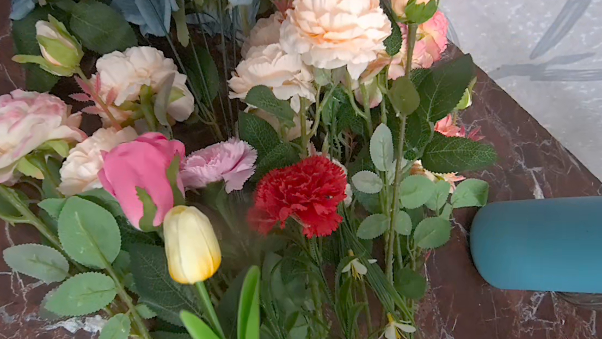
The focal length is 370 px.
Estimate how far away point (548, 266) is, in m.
0.37
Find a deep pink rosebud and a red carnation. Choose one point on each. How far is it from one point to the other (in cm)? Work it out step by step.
Deep pink rosebud: pixel (136, 162), depth ≈ 23.0 cm
Red carnation: pixel (300, 189), depth ≈ 24.8 cm
Difference in the image plane ≈ 10.6 cm
Depth difference = 24.8 - 23.0 = 1.8 cm
Distance = √(difference in the image plane² + depth difference²) = √(10.6² + 1.8²) = 10.8 cm
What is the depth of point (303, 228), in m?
0.25
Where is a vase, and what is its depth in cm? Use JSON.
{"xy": [601, 244], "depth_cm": 33.3}
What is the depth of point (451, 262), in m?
0.44
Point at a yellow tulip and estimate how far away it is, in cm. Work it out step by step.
Position in the image: (191, 242)
Edges: (184, 206), (198, 282)
Span in the image = √((198 - 184)² + (282 - 206)²) = 77 px
True span ≈ 4.3 cm
Depth = focal length · true span / span in the image = 370 · 4.3 / 77 = 20.7 cm
